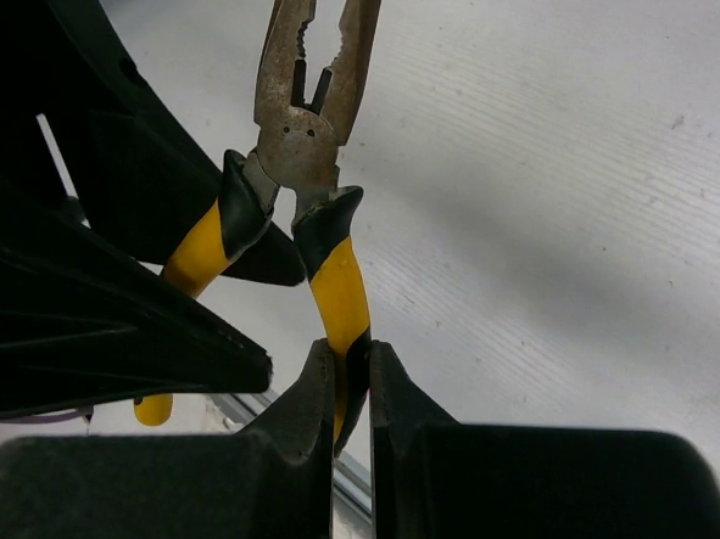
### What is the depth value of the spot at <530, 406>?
around 26.7 cm

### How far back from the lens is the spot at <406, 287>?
around 29.8 cm

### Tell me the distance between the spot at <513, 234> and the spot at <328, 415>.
around 20.5 cm

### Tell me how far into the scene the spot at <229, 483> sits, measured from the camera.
around 3.2 cm

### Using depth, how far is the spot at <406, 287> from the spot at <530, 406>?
around 9.9 cm

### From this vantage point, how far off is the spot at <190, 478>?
around 3.2 cm

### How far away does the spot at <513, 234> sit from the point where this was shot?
around 26.6 cm

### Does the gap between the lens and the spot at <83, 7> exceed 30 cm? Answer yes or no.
no

